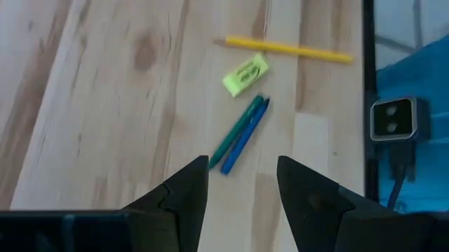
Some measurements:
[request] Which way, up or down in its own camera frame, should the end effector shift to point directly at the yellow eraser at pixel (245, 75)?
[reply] Up.
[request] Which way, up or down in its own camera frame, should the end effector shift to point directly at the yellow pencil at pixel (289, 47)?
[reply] Up.
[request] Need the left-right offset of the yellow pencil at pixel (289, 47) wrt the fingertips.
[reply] Right by 58mm.
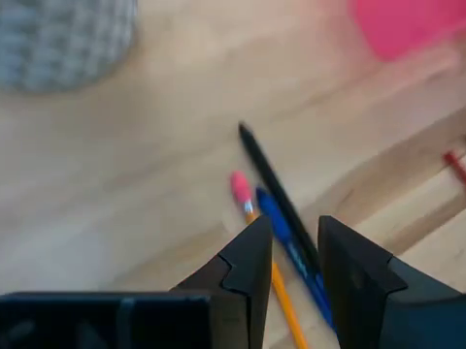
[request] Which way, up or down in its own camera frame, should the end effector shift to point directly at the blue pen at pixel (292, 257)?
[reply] Down.
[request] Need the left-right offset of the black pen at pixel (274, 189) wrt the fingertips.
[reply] Left by 8mm.
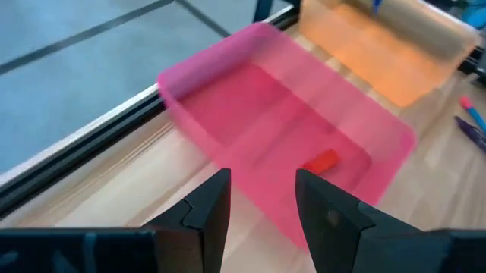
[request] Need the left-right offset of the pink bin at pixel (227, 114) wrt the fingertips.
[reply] Left by 34mm.
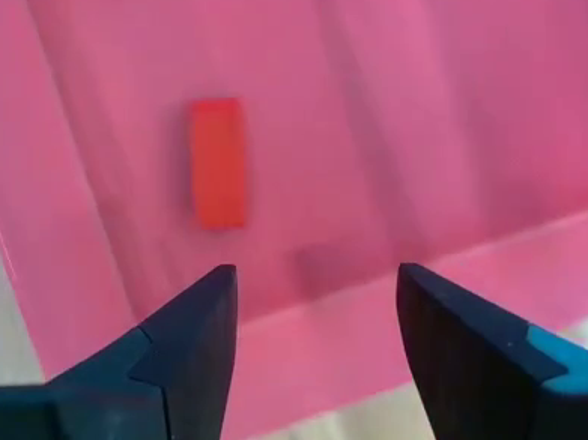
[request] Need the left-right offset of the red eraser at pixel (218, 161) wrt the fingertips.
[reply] Left by 34mm.
